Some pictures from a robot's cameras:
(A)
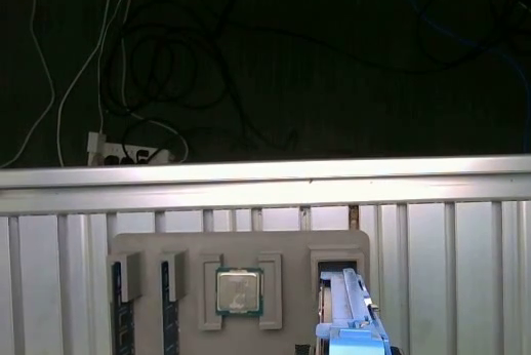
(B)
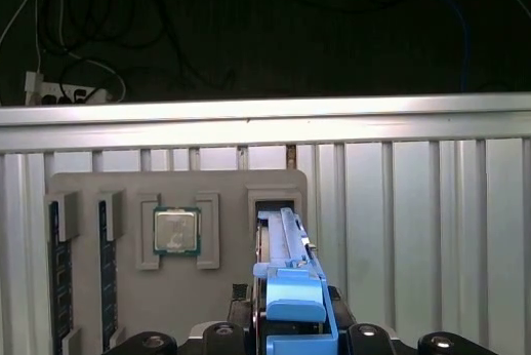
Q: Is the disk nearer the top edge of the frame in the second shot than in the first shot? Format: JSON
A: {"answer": "yes"}
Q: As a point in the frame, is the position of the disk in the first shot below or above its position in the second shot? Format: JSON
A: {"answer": "below"}
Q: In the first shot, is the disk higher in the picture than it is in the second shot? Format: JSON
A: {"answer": "no"}
